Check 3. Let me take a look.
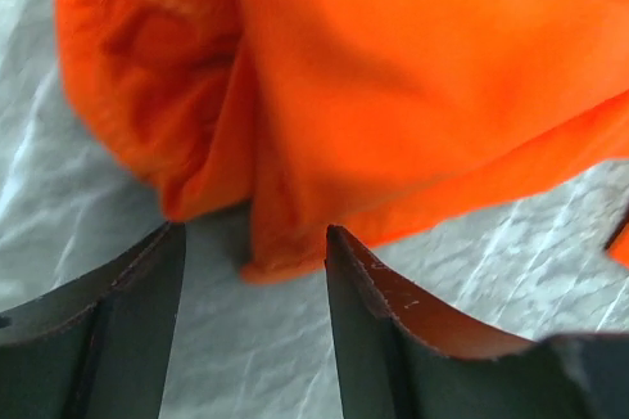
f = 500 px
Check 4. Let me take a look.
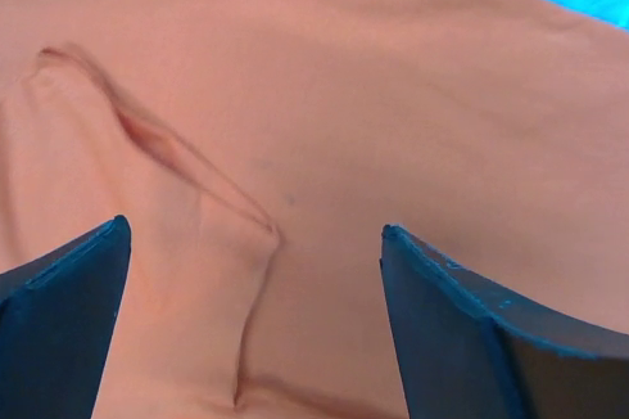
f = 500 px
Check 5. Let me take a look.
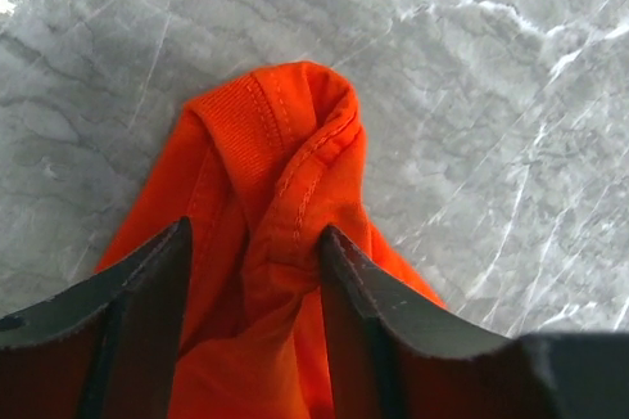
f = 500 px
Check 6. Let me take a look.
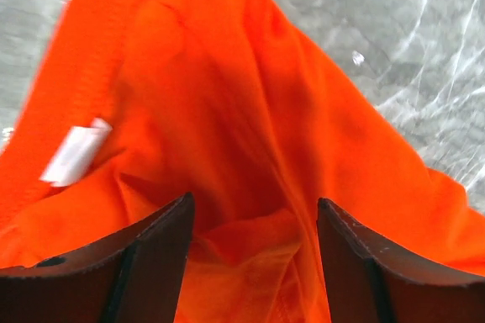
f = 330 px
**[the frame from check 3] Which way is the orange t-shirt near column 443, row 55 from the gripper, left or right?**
right

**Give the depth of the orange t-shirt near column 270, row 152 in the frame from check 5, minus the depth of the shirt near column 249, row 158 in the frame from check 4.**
-97 millimeters

